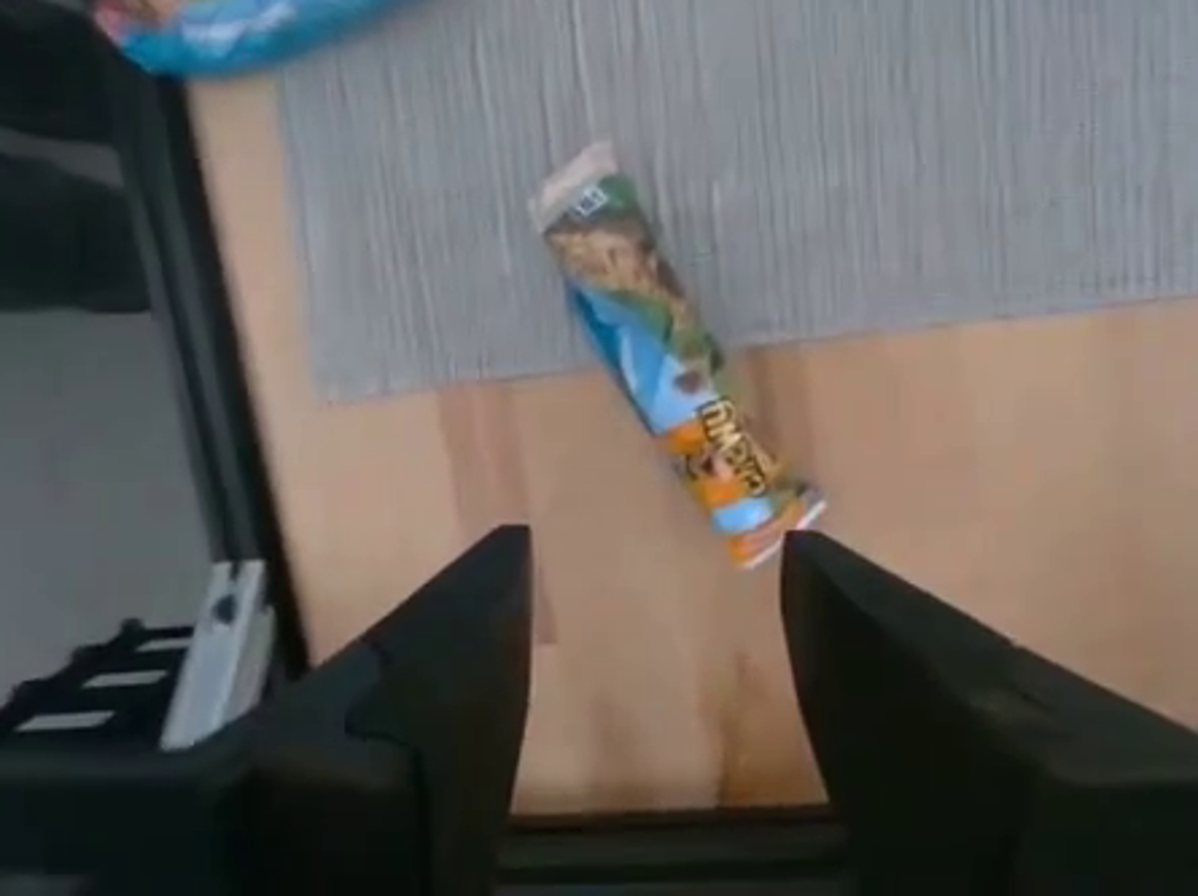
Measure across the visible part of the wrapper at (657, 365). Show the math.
Real span ~ 3.0 cm
Edges: (622, 386), (710, 334)
Apparent span = sqrt((710 - 622)**2 + (386 - 334)**2) = 102 px
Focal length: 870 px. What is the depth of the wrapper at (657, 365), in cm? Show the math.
Depth = focal length * real span / apparent span = 870 * 3.0 / 102 = 25.6 cm
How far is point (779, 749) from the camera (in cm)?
29.0
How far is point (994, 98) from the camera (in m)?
0.241
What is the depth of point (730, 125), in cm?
25.7
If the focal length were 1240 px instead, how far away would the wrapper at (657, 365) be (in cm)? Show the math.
Depth = focal length * real span / apparent span = 1240 * 3.0 / 102 = 36.5 cm
